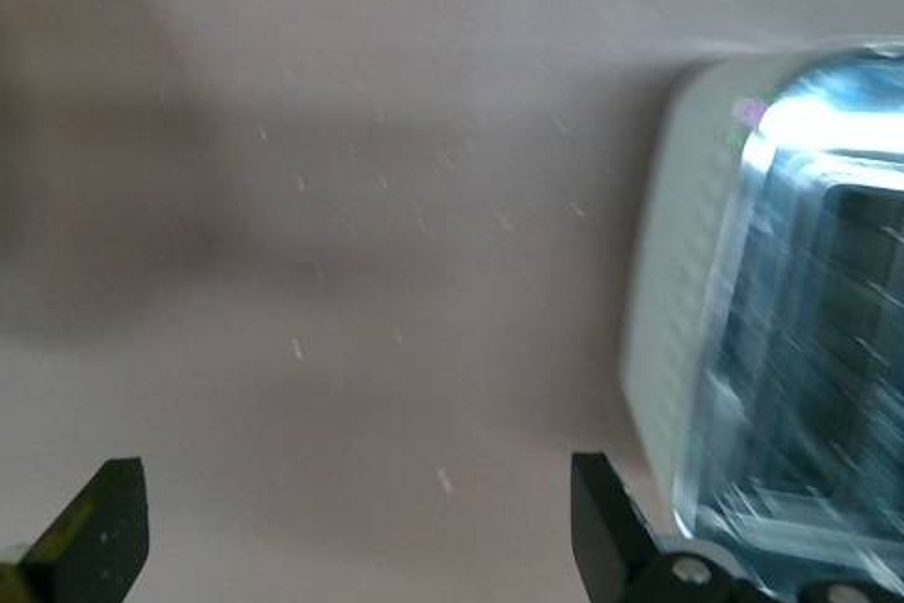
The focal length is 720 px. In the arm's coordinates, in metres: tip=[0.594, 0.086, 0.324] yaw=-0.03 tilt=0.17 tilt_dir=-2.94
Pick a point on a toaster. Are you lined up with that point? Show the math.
Toaster: pixel (832, 354)
Spot straight below the gripper: (466, 220)
Gap right in the picture ≈ 0.169 m
Gap up in the picture ≈ -0.029 m
Picture right, in the arm's axes = (cos(yaw), sin(yaw)) = (cos(-0.03), sin(-0.03)) = (1.000, -0.030)
Picture up, in the arm's axes = (-sin(yaw), cos(yaw)) = (0.030, 1.000)
Move = gap right × picture right + gap up × picture up = 0.169 × (1.000, -0.030) + (-0.029) × (0.030, 1.000) = (0.168, -0.034) m
New position = tip + move = (0.594, 0.086) + (0.168, -0.034) = (0.762, 0.052) m
Length of the move = √(0.168² + (-0.034)²) = 0.171 m
Lined up (within 0.02 m)? 0.171 ≥ 0.02, so no
